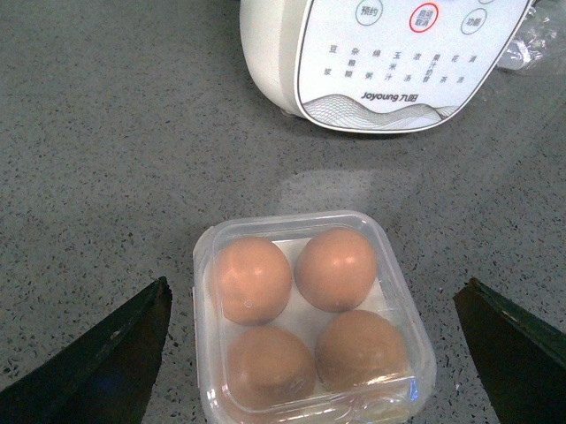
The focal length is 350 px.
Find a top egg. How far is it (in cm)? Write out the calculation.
Pixel: (337, 262)
Opposite edges: (317, 306), (355, 230)
Size in pixels = √((355 - 317)² + (306 - 230)²) = 85 px
Actual size ≈ 4.2 cm
Depth = focal length · actual size / size in pixels = 350 · 4.2 / 85 = 17.3 cm
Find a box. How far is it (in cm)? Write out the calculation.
Pixel: (392, 397)
Opposite edges: (196, 326), (417, 314)
Size in pixels = √((417 - 196)² + (326 - 314)²) = 221 px
Actual size ≈ 9.9 cm
Depth = focal length · actual size / size in pixels = 350 · 9.9 / 221 = 15.7 cm
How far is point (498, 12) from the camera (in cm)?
22.5
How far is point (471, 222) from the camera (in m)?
0.277
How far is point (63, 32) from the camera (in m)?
0.362
